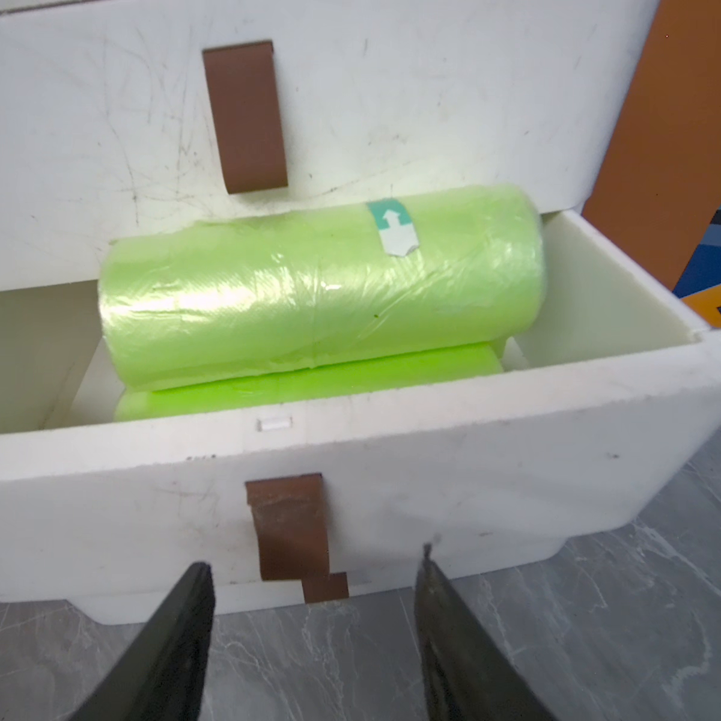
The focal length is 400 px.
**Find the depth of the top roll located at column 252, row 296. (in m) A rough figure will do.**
0.12 meters

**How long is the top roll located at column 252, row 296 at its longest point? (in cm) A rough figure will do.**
13 centimeters

